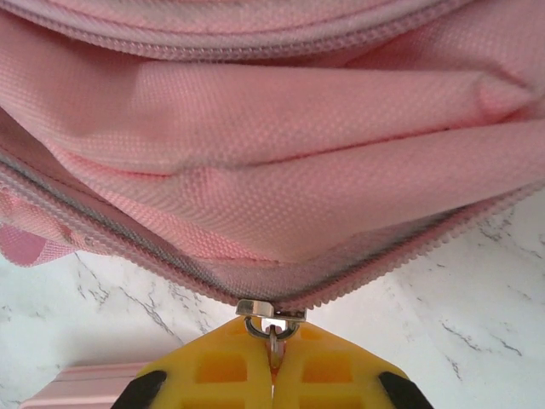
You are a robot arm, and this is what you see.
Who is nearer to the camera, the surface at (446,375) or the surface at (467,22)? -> the surface at (467,22)
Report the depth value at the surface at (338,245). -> ~0.071 m
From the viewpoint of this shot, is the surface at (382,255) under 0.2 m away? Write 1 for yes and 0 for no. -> 1
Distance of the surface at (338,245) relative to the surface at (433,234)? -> ~0.020 m
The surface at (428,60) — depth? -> ~0.068 m
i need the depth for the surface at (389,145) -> ~0.063 m
